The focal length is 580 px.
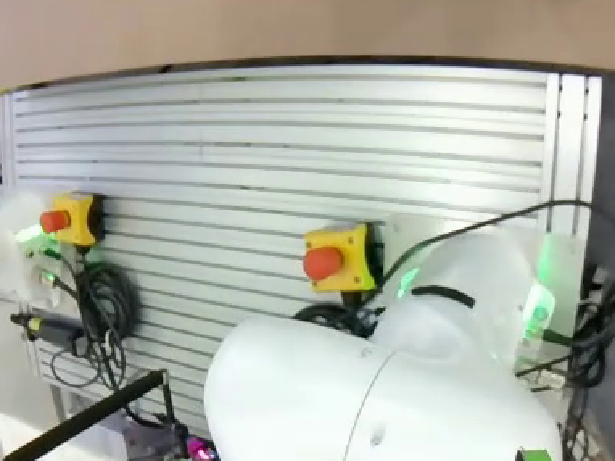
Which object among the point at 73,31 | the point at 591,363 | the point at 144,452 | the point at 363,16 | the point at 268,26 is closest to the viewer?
the point at 363,16

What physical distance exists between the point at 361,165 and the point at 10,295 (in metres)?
0.718

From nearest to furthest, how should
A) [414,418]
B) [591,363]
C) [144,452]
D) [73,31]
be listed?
[414,418] → [591,363] → [73,31] → [144,452]

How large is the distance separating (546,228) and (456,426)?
0.386m

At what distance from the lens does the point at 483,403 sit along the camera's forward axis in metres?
0.323

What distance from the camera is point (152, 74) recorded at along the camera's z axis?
86.1 cm

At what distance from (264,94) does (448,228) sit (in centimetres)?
30.1

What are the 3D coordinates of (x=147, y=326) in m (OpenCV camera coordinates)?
(-0.276, 0.159, 0.969)

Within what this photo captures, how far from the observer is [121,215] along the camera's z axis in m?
0.946

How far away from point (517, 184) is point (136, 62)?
48.3 centimetres

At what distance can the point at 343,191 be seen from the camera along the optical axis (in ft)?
2.452

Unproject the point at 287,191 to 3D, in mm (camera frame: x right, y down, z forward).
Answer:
(-27, -53, 787)

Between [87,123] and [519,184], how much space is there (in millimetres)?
697

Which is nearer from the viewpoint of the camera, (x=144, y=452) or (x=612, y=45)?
(x=612, y=45)

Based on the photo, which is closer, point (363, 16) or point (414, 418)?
point (414, 418)

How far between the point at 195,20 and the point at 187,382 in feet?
1.940

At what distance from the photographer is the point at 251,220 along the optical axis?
825mm

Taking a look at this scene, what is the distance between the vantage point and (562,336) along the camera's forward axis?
605mm

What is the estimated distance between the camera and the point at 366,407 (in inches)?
13.25

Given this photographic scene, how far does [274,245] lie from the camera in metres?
0.815

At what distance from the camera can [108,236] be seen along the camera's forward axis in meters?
0.972

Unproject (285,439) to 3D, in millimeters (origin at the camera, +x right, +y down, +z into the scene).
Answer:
(-15, 132, 357)
